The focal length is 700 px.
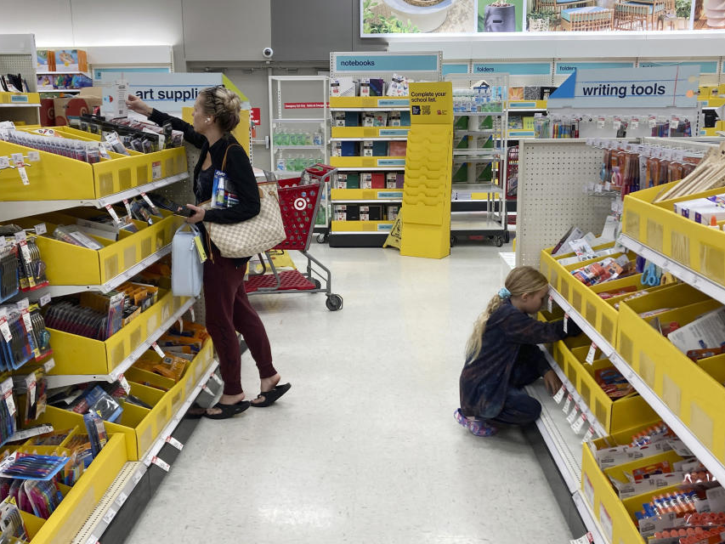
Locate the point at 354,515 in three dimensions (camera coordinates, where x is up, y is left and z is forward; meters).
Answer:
(-1.02, 0.03, 2.95)

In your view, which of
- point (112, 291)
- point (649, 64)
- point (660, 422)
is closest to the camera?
point (660, 422)

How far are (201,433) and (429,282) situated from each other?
3.81m

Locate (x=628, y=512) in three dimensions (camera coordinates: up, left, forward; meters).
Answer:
(-0.73, -0.81, 2.13)

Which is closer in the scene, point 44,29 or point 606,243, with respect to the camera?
point 606,243

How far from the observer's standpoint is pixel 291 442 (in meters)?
3.63

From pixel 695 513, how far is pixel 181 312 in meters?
2.77

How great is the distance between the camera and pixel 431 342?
5230 mm

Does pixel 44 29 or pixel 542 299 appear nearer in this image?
pixel 542 299

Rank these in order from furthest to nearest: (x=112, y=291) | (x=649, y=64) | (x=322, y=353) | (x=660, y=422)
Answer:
(x=649, y=64) > (x=322, y=353) > (x=112, y=291) > (x=660, y=422)

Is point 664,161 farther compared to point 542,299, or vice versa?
point 542,299

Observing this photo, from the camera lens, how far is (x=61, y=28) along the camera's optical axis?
12.7 m

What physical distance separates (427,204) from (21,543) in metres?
6.63

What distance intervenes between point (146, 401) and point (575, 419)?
6.61ft

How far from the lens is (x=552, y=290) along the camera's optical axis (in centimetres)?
348

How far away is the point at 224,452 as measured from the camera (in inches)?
139

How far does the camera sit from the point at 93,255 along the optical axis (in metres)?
2.71

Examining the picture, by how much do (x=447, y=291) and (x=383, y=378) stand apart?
7.77 feet

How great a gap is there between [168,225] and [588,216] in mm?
2290

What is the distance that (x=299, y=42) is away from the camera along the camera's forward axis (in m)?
12.7

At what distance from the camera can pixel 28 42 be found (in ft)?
28.4

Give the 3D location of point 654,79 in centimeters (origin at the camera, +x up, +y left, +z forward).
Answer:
(155, -234, 565)

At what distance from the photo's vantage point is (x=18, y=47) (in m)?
8.71
